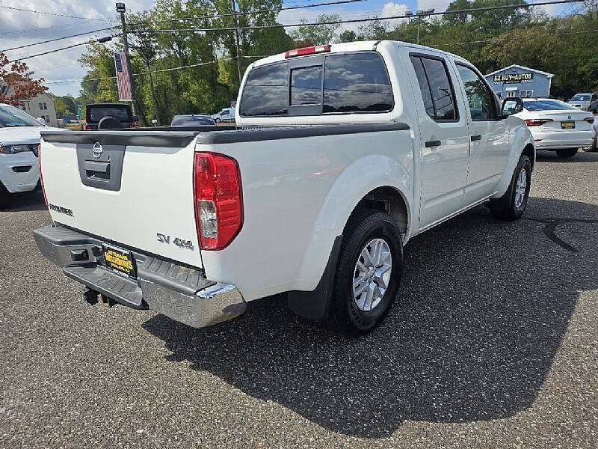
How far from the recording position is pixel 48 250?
9.61ft

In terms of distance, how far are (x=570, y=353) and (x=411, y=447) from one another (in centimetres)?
143

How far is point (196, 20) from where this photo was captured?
4603 centimetres

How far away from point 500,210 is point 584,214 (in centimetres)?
146

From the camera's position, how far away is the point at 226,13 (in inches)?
1775

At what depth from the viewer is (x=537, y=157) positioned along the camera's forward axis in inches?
481

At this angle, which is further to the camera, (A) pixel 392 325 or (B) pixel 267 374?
(A) pixel 392 325

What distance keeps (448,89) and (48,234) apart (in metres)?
3.52

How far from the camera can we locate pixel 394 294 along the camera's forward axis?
3227 millimetres

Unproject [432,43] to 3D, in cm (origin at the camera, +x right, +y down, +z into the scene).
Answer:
(1994, -2698, 6359)

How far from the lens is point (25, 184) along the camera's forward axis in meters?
7.36

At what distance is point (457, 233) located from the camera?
535 cm

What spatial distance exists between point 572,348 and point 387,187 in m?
1.62

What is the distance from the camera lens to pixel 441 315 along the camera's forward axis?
10.8ft

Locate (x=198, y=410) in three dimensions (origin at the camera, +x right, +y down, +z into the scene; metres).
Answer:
(-0.55, 1.02, 2.34)

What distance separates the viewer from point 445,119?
375cm

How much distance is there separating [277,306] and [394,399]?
1.38 m

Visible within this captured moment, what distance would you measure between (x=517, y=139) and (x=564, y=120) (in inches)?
253

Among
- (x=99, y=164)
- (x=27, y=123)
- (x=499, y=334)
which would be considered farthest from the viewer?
(x=27, y=123)

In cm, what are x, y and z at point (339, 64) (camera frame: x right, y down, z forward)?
(34, -135, 360)

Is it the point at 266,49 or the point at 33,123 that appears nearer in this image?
the point at 33,123

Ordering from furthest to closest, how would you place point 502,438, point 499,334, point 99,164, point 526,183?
point 526,183 → point 499,334 → point 99,164 → point 502,438

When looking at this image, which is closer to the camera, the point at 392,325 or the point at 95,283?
the point at 95,283
